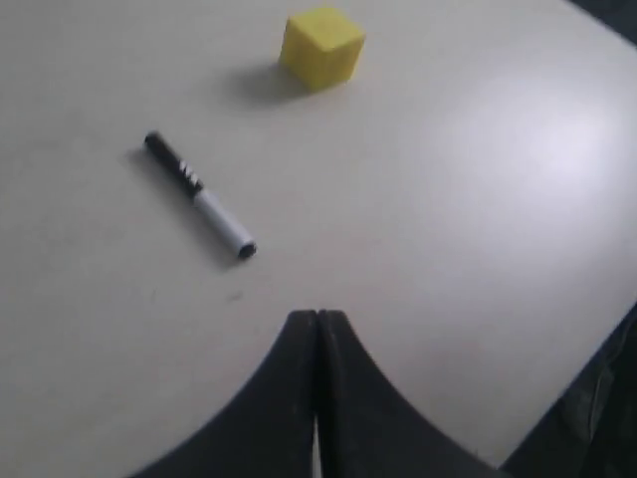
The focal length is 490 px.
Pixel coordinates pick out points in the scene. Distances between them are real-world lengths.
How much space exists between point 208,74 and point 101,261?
0.23m

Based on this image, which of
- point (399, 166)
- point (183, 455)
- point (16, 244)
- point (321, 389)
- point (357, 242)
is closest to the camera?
point (183, 455)

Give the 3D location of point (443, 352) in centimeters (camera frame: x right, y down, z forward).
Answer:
(9.8, 10.5, 38.2)

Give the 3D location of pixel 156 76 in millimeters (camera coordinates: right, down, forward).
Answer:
(-158, -139, 486)

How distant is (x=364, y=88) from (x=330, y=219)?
0.18m

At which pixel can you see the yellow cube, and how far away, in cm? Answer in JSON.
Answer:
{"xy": [321, 47], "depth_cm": 48.0}

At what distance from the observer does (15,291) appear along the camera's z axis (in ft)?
1.13

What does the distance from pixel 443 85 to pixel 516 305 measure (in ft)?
0.89

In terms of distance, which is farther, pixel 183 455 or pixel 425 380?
pixel 425 380

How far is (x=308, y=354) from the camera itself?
93mm

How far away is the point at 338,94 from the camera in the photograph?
524mm

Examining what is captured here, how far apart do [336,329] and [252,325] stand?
0.27 meters

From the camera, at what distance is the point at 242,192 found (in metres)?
0.43

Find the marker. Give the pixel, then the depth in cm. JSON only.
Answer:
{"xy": [200, 195], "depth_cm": 40.4}

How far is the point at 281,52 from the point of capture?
52.8 cm

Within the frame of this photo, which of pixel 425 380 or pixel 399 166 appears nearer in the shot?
pixel 425 380

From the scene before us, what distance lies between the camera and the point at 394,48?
1.928 feet

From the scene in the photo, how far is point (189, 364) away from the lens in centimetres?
33.9

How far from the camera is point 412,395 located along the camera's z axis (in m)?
0.36
